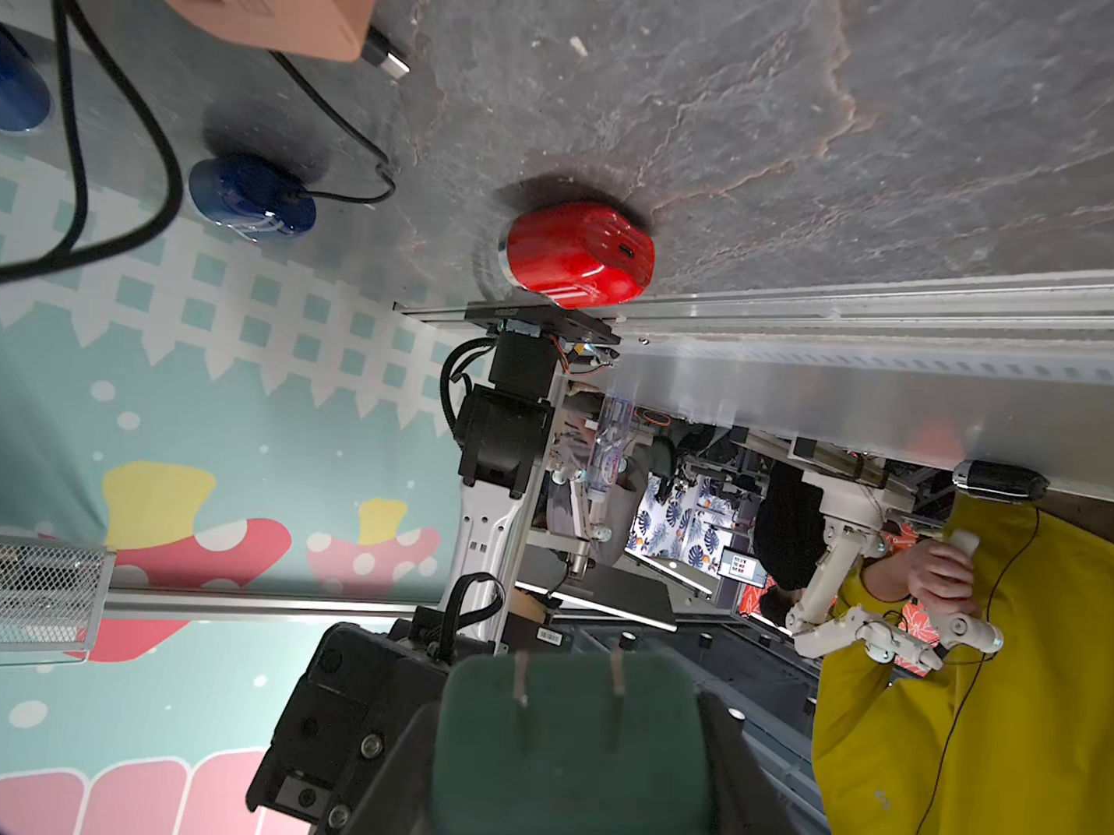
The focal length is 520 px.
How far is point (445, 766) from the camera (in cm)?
7.8
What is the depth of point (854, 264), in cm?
21.7
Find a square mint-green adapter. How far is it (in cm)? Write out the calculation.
Location: (571, 812)
Opposite edges: (431, 792), (709, 790)
Apparent span = √((709 − 431)² + (792 − 790)²) = 278 px
Physical span ≈ 4.0 cm
Distance = focal length × physical span / apparent span = 520 × 4.0 / 278 = 7.5 cm
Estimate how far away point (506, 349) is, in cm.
50.6
